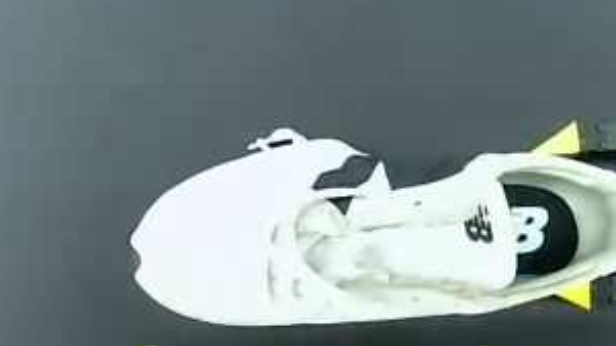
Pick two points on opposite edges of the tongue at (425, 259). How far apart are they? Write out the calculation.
True size ≈ 7.5 cm
Endpoints: (355, 282), (512, 231)
Size in pixels = √((512 − 355)² + (282 − 231)²) = 165 px
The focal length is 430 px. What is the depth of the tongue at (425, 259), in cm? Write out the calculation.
Distance = focal length × true size / size in pixels = 430 × 7.5 / 165 = 19.5 cm
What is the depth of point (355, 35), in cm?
28.7
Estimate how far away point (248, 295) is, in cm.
21.0
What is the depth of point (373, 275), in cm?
19.3
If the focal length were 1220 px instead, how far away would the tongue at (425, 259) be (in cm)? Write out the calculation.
Distance = focal length × true size / size in pixels = 1220 × 7.5 / 165 = 55.5 cm
